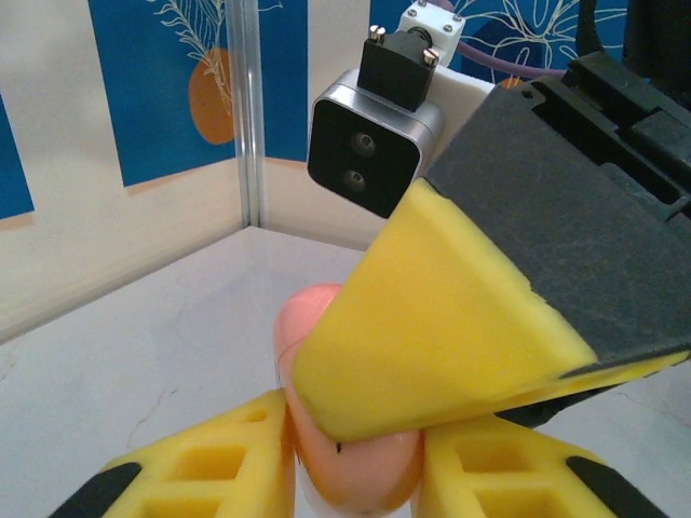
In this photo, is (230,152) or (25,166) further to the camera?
(230,152)

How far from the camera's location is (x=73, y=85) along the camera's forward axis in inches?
20.57

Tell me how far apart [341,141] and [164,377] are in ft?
1.24

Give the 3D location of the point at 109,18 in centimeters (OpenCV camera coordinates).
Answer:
(-30.8, -30.9, 54.6)

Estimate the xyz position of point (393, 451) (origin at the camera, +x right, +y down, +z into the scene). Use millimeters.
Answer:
(7, 31, 67)

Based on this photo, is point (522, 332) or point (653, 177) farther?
point (653, 177)

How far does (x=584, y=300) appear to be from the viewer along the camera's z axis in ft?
0.19

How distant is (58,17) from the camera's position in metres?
0.49

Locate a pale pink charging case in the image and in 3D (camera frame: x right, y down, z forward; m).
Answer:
(362, 480), at (0.002, 0.035, 0.067)

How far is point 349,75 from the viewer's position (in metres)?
0.14

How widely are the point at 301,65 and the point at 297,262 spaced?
13.62 inches

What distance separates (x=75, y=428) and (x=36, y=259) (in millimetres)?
255

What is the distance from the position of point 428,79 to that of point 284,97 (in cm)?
69.4

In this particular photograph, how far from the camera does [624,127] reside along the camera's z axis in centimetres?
9.5

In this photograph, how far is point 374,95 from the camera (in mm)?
139

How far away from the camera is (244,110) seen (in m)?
0.79

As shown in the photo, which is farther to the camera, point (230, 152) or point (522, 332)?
point (230, 152)

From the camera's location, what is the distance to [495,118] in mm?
78
